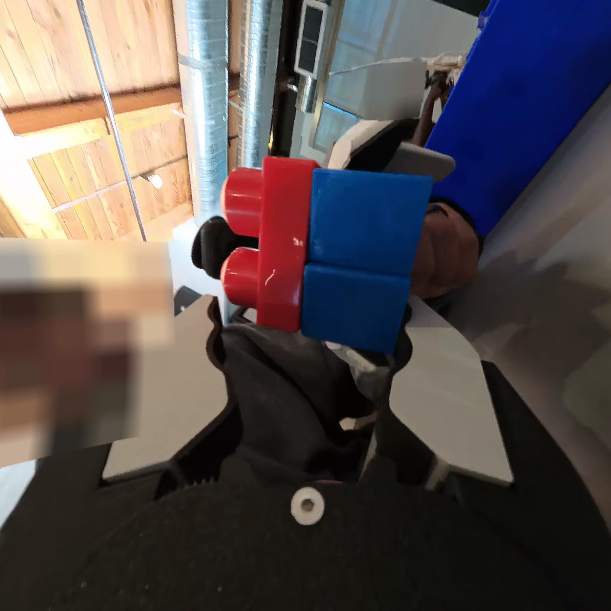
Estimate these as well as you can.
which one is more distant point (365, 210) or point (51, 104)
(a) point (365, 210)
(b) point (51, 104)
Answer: b
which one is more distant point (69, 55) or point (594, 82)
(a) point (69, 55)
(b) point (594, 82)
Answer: a
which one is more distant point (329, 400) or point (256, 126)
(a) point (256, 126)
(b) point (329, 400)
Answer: a
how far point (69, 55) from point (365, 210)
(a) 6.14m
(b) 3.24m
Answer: b
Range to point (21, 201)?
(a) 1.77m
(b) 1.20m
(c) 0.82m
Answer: a
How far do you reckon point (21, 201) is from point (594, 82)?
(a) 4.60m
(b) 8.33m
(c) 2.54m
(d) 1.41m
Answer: c
